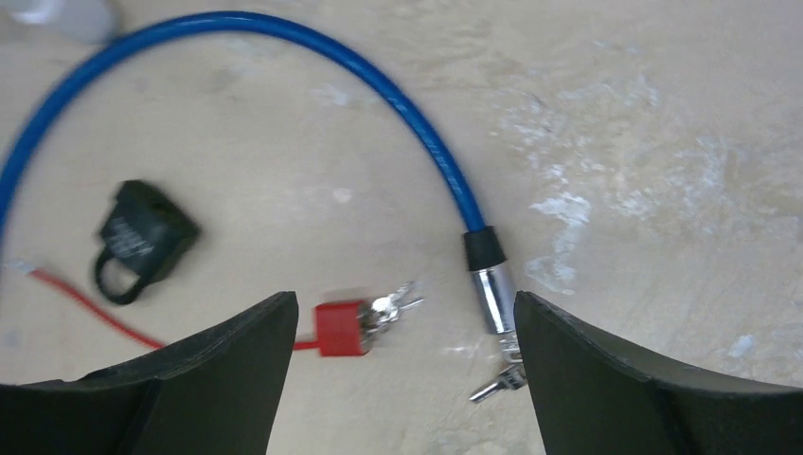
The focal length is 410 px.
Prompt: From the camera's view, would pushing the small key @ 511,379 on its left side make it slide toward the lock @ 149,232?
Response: no

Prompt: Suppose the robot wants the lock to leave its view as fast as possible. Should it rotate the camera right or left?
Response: right

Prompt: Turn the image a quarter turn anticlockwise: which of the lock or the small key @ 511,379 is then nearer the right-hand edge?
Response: the small key

